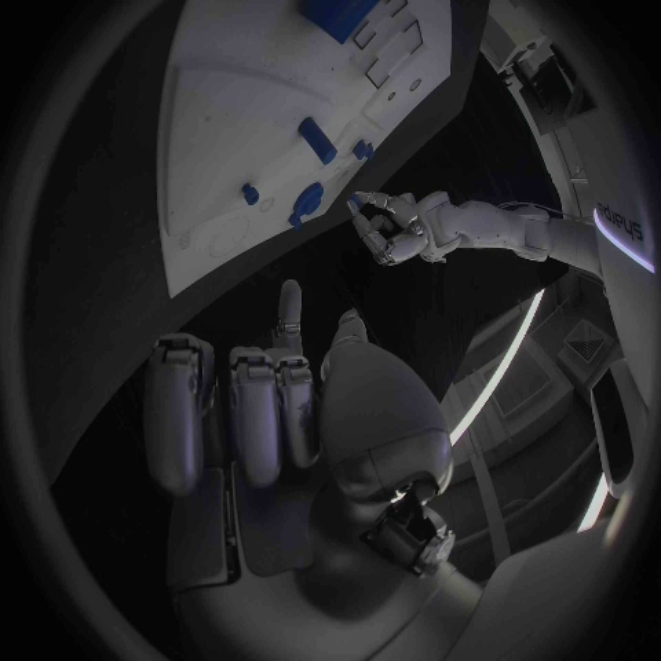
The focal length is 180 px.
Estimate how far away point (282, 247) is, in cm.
42.1
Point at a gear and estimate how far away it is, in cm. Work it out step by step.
Location: (307, 205)
Endpoints: (289, 220), (322, 187)
Size in the image = √((322 − 289)² + (220 − 187)²) = 47 px
Physical size ≈ 7.4 cm
Distance from the camera = focal length × physical size ÷ size in the image = 180 × 7.4 ÷ 47 = 28.3 cm
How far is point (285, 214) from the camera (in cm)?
28.1
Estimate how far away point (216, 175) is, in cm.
10.5
